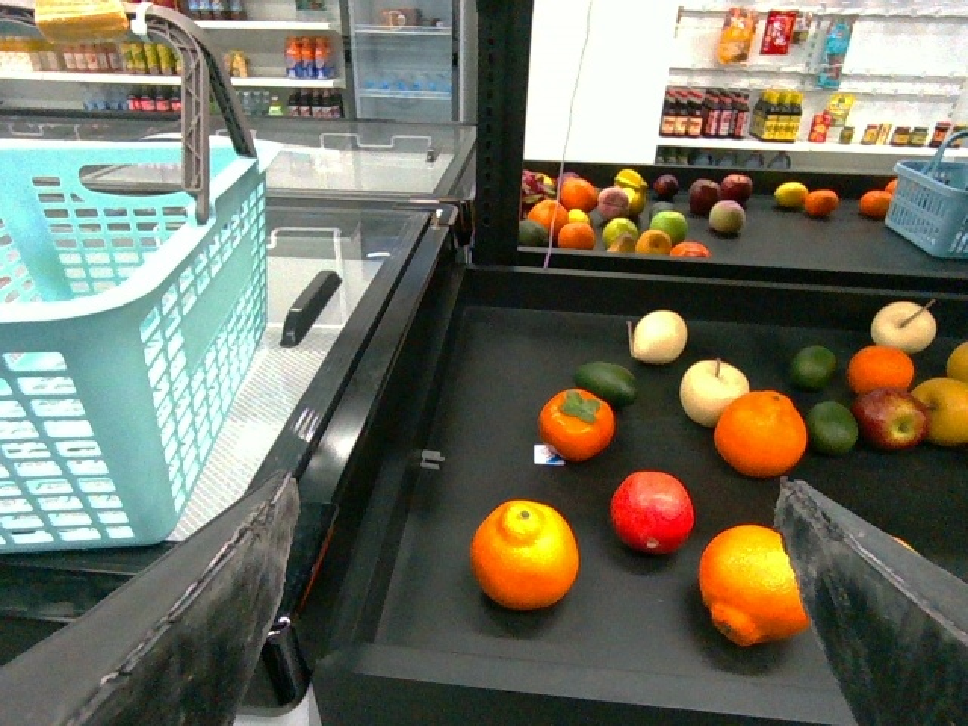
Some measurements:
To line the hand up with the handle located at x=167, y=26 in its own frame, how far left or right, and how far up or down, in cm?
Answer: Left 19.2 cm, up 6.8 cm.
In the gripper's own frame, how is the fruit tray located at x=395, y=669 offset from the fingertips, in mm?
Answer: Left 69 mm, down 315 mm, forward 176 mm.
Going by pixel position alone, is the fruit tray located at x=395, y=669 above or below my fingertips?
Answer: Below.
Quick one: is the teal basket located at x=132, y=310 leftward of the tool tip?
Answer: Yes.
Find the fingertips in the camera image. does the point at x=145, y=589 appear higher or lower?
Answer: Lower.
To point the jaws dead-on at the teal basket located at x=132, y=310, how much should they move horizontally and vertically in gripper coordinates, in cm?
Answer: Left 17.9 cm, down 5.1 cm.
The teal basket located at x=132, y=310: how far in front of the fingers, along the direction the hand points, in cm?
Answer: About 18.8 cm.
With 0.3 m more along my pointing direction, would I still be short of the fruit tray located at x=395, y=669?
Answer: No.
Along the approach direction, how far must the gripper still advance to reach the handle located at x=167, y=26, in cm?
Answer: About 32.2 cm.
